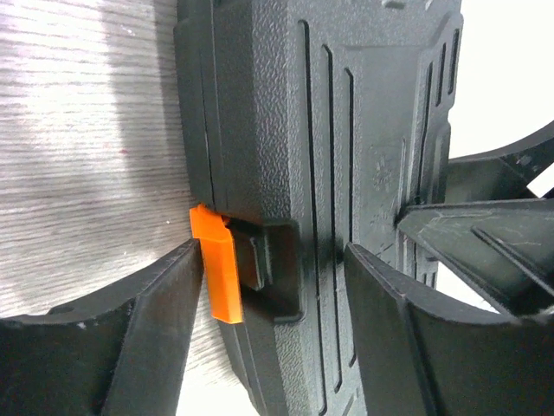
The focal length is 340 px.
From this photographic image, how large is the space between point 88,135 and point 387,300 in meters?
0.12

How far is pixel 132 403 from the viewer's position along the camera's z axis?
81 mm

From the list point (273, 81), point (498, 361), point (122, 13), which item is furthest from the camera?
point (122, 13)

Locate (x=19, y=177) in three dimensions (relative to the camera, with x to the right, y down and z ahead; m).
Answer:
(-0.093, -0.012, 0.121)

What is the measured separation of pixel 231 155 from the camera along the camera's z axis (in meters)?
0.12

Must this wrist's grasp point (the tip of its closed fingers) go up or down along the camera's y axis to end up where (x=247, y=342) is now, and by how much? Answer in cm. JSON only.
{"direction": "down", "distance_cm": 4.7}

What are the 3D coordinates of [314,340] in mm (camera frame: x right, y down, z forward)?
(16, 58, 151)

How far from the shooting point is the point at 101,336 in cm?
6.3

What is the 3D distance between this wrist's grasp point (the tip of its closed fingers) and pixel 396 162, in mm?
72

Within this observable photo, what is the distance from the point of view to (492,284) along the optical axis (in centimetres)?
17.2

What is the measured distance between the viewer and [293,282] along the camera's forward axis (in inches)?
5.38

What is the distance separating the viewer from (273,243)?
0.14 metres

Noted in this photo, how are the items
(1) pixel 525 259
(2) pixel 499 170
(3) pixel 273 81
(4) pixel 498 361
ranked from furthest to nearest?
1. (2) pixel 499 170
2. (1) pixel 525 259
3. (3) pixel 273 81
4. (4) pixel 498 361

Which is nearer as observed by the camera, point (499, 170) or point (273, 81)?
point (273, 81)

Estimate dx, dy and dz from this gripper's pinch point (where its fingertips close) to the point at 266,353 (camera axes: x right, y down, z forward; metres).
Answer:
(-0.003, 0.048, 0.004)

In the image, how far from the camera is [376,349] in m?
0.10

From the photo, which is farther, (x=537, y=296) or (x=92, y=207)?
(x=537, y=296)

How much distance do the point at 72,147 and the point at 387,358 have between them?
13.2 centimetres

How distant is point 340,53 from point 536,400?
0.11 metres

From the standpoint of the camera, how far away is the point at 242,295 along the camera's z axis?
0.15 metres

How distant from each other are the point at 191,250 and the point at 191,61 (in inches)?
2.81

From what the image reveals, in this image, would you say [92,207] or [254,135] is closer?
[254,135]

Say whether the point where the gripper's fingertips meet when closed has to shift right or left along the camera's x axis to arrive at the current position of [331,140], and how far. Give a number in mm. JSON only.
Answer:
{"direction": "right", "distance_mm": 23}

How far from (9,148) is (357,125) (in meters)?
0.13

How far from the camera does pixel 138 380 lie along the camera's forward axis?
81 millimetres

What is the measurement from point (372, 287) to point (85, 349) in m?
0.08

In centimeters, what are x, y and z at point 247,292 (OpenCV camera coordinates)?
(-1.4, 3.8, 15.4)
